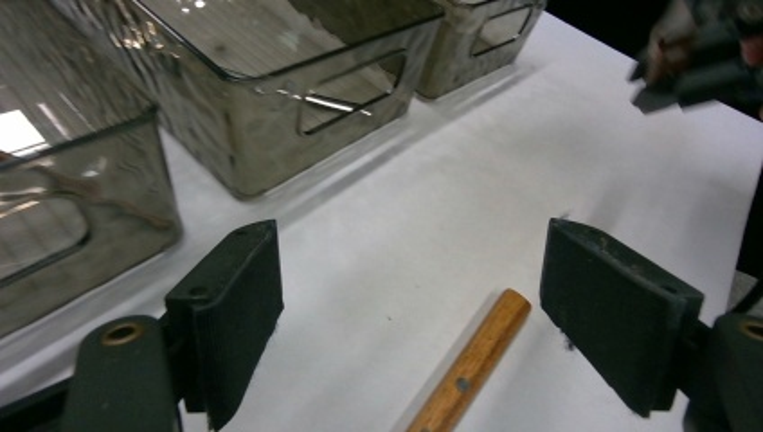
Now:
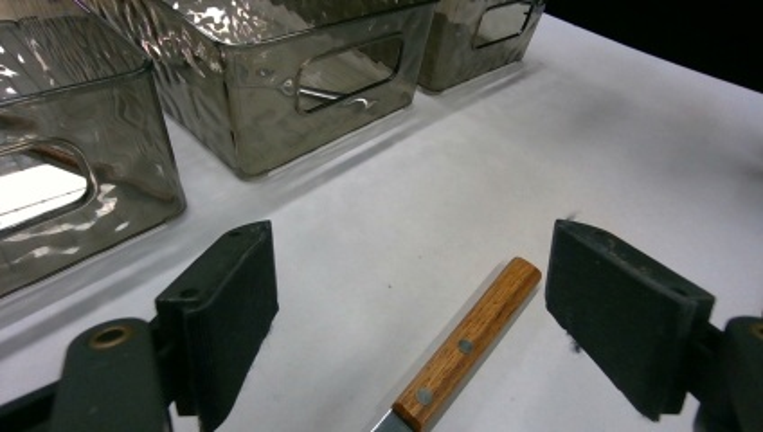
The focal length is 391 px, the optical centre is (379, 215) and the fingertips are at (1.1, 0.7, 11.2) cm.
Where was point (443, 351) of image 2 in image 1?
[440, 390]
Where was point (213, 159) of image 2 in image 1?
[206, 175]
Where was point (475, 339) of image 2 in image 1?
[472, 376]
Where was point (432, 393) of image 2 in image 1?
out of view
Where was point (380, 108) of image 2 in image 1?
[377, 120]
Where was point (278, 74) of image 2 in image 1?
[282, 101]
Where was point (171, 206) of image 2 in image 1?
[168, 232]
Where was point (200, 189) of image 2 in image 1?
[196, 211]
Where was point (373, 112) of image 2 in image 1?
[369, 124]
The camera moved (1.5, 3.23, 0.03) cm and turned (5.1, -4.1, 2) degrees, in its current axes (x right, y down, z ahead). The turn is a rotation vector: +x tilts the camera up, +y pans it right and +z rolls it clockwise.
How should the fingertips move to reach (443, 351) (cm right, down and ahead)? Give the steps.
In image 1: (440, 390)
Lens distortion: small
With the camera's turn undone = (440, 390) rotated by (-5.1, 4.1, -2) degrees = (480, 434)
Parallax in y = 434 − 351 = 83 px
Pixels from centre = 434 − 215 = 219 px
Depth = (focal length × move down − pixels from centre × move ahead) ÷ parallax = (391 × 3.23 − 219 × 0.03) ÷ 83 = (1262.93 − 6.57) ÷ 83 = 1256.36 ÷ 83 = 15.1 cm
Right of the camera = (x − centre x) × depth ÷ focal length = (443 − 379) × 15.1 ÷ 391 = 2.5 cm
Down from the camera = (y − centre y) × depth ÷ focal length = (351 − 215) × 15.1 ÷ 391 = 5.3 cm
Offset = (right, down, depth) − fingertips = (2.5, 5.3, 15.1) − (1.1, 0.7, 11.2) = (1.4, 4.6, 3.9) cm
Is that point where the fingertips would close? no
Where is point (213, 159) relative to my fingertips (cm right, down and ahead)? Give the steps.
In image 1: (206, 175)
Lens distortion: small
With the camera's turn undone = (206, 175) rotated by (-5.1, 4.1, -2) degrees = (239, 216)
Parallax in y = 216 − 159 = 57 px
Pixels from centre = 216 − 215 = 1 px
Depth = (focal length × move down − pixels from centre × move ahead) ÷ parallax = (391 × 3.23 − 1 × 0.03) ÷ 57 = (1262.93 − 0.03) ÷ 57 = 1262.9 ÷ 57 = 22.2 cm
Right of the camera = (x − centre x) × depth ÷ focal length = (213 − 379) × 22.2 ÷ 391 = -9.4 cm
Down from the camera = (y − centre y) × depth ÷ focal length = (159 − 215) × 22.2 ÷ 391 = -3.2 cm
Offset = (right, down, depth) − fingertips = (-9.4, -3.2, 22.2) − (1.1, 0.7, 11.2) = (-10.5, -3.9, 11.0) cm
Is that point where the fingertips would close? no
